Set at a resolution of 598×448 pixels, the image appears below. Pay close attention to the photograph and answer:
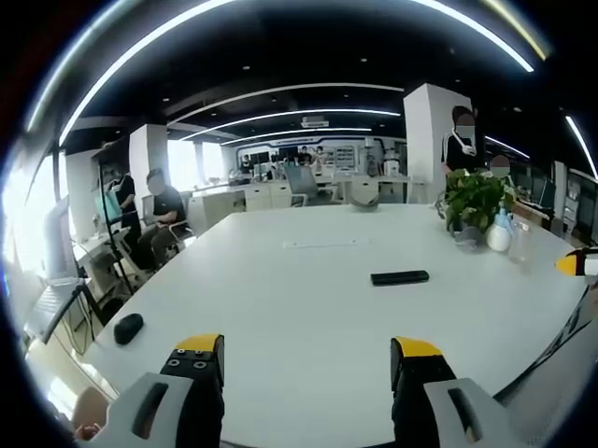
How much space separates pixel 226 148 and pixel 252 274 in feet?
20.480

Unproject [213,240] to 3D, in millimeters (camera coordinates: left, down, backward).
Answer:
(424, 4, -803)

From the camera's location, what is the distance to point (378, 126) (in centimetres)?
489.6

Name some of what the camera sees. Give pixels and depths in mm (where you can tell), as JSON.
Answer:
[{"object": "slim black remote control", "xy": [400, 277], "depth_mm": 433}, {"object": "big white table", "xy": [308, 308], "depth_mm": 383}, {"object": "black computer mouse", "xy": [128, 328]}]

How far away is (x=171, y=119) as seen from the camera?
9.980 feet

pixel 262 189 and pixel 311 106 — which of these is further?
pixel 311 106

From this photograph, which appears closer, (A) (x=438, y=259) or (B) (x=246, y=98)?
(A) (x=438, y=259)

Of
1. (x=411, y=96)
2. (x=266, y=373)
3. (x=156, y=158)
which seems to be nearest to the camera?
(x=266, y=373)

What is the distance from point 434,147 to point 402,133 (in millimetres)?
3308

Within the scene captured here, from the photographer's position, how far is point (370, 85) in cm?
277.4

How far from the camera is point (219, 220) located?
3036mm

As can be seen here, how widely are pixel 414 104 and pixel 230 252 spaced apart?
11.522 ft

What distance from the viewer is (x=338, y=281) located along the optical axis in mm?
465

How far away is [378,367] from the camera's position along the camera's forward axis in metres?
0.237

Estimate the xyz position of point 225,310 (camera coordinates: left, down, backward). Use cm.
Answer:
(18.1, 15.5, -38.2)

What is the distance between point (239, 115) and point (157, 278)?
16.510 ft

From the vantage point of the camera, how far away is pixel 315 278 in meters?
0.485

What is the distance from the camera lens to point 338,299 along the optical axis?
403mm
